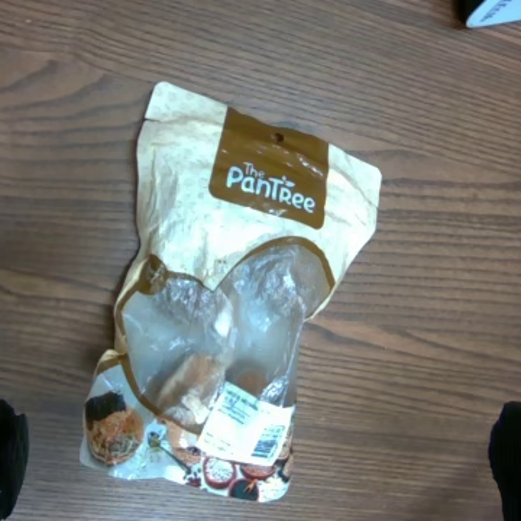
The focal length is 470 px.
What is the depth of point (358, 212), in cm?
29.2
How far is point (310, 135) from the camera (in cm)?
29.8
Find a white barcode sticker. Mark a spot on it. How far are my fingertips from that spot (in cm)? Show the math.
Where the fingertips would meet: at (238, 428), depth ≈ 9.5 cm
White barcode sticker: at (243, 434), depth ≈ 26.7 cm
Forward = object depth - fingertip depth = 26.7 - 9.5 = 17.2 cm
Right of the fingertips ≈ 0.1 cm
Down from the fingertips ≈ 6.5 cm
Straight-line distance = √(forward² + right² + down²) = √(17.2² + 0.1² + 6.5²) = 18.4 cm
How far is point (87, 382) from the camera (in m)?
0.279
